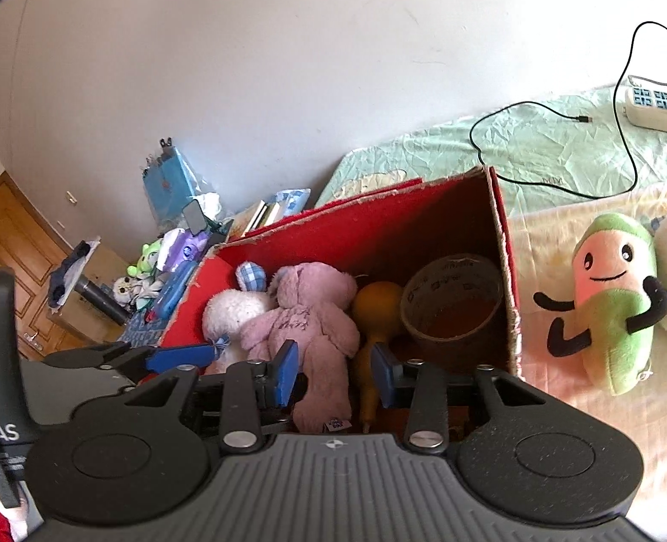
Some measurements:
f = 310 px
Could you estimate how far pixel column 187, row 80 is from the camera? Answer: Around 60.2 cm
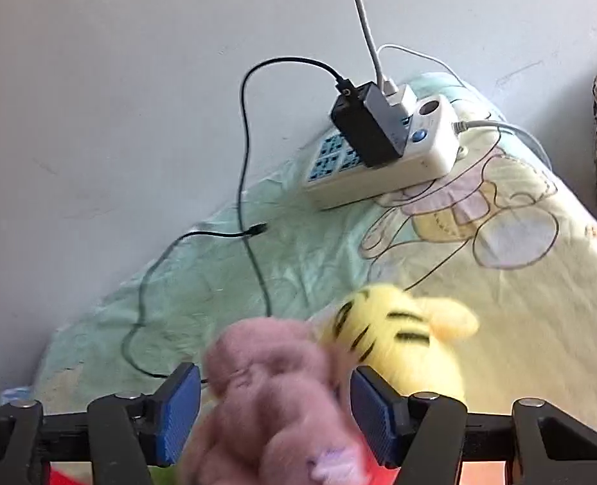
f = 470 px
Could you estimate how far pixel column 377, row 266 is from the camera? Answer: Around 38.5 cm
